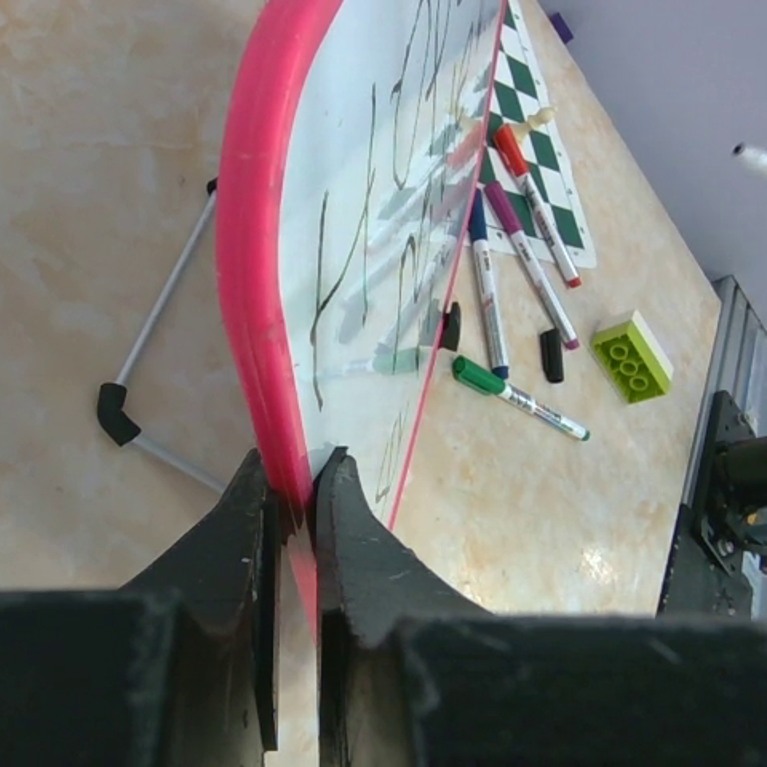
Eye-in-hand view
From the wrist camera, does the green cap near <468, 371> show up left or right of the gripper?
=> From what I can see, right.
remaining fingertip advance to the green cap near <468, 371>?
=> 20.4cm from the fingertips.
